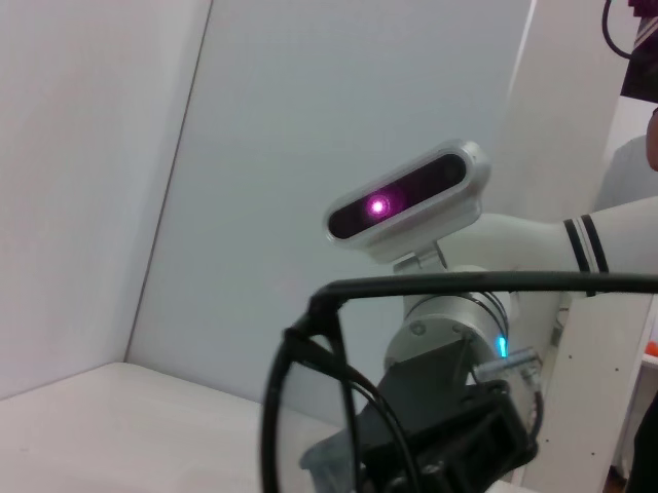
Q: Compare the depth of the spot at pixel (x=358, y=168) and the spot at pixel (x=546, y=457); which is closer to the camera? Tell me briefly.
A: Pretty sure it's the spot at pixel (x=358, y=168).
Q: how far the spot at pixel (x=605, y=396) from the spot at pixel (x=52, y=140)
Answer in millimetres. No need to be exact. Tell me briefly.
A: About 1585 mm.
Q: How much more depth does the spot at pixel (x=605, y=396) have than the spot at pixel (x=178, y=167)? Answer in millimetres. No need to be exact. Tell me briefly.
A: I'd say 890 mm.
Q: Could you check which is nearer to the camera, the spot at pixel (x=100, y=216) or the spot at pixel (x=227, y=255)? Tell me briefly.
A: Should be the spot at pixel (x=100, y=216).
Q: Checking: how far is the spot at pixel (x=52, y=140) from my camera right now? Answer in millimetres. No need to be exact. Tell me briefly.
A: Close to 566 mm.
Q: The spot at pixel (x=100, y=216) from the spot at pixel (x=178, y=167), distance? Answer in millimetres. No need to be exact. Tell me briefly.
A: Straight line: 156 mm.
